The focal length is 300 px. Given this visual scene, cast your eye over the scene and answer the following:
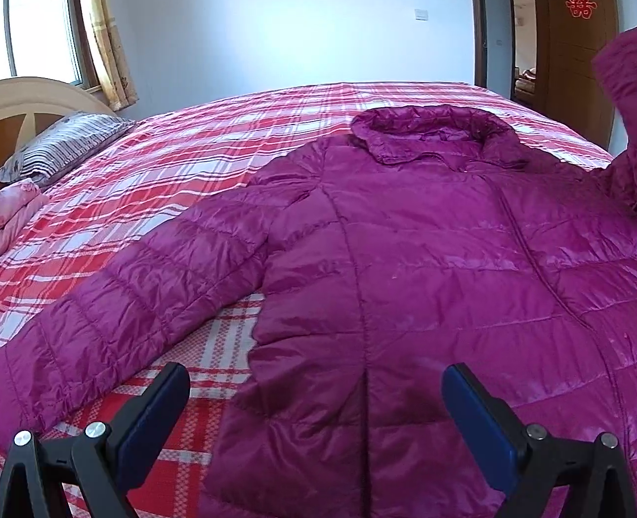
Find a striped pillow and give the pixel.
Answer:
(60, 147)

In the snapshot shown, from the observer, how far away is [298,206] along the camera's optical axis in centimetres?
27.2

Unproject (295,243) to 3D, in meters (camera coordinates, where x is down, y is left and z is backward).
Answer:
(-0.012, 0.018, -0.238)

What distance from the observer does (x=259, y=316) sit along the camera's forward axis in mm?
187

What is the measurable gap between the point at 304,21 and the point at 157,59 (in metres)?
1.105

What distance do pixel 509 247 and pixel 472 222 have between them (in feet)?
0.134

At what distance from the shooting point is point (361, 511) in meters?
0.099

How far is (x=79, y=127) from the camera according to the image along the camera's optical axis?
0.779 m

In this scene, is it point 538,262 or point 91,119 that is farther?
point 91,119

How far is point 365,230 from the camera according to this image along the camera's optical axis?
0.759 feet

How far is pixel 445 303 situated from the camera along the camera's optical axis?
0.172 metres

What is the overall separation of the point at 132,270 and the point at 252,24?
86.31 inches

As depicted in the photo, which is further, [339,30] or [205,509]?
[339,30]

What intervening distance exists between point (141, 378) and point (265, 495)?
0.443 ft

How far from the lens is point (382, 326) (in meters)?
0.164

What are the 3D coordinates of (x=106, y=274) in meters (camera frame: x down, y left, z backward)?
(0.013, 0.218, -0.258)

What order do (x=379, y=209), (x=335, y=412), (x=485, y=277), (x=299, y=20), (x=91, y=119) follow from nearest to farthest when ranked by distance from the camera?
(x=335, y=412) < (x=485, y=277) < (x=379, y=209) < (x=91, y=119) < (x=299, y=20)

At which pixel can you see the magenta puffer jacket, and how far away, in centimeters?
(435, 253), 20.7 centimeters

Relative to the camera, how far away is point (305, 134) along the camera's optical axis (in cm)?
51.2

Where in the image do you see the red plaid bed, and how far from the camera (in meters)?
[193,145], 0.579 meters
